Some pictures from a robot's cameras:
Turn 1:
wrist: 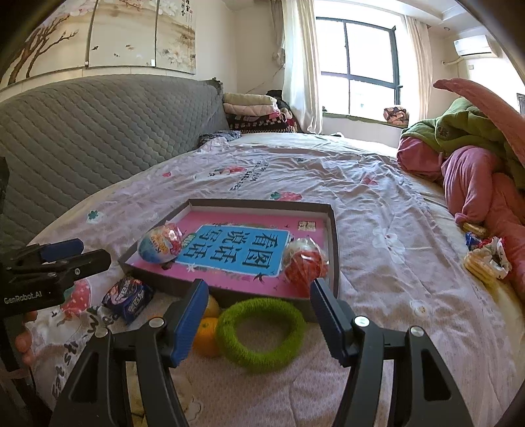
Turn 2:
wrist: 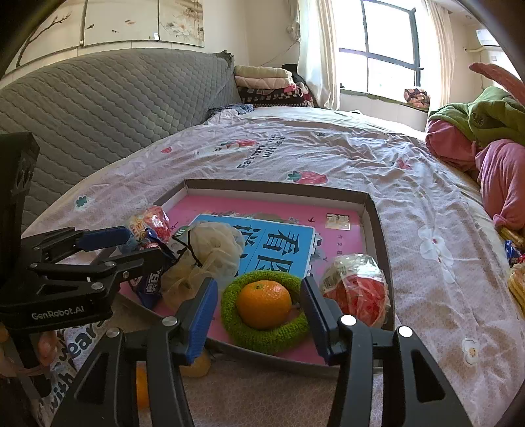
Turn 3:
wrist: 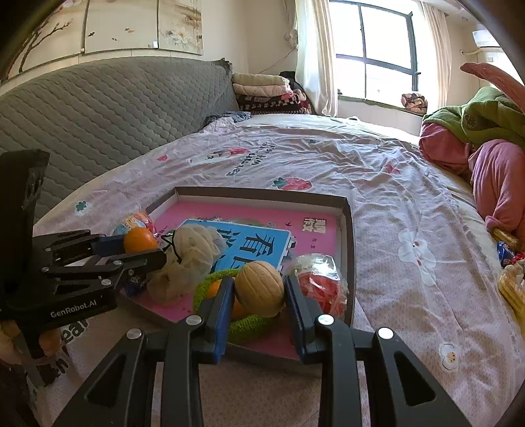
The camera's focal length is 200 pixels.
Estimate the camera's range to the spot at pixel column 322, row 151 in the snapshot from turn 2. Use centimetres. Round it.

48 centimetres

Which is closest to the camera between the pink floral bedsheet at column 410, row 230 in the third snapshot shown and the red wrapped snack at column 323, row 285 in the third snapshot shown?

the red wrapped snack

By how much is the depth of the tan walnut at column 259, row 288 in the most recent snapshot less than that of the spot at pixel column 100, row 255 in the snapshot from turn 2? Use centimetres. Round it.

9 centimetres

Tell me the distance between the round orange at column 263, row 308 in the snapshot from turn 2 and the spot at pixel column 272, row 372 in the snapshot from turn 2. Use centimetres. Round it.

5 centimetres

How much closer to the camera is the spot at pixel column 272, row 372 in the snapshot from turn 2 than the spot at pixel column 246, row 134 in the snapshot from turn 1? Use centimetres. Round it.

156 centimetres

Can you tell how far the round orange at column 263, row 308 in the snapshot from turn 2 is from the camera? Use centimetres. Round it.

13 centimetres

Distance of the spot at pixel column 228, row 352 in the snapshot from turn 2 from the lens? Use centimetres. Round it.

12 centimetres

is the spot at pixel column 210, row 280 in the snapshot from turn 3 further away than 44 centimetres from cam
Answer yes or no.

no

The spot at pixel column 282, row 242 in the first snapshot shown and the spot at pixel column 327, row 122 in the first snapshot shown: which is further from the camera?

the spot at pixel column 327, row 122 in the first snapshot shown

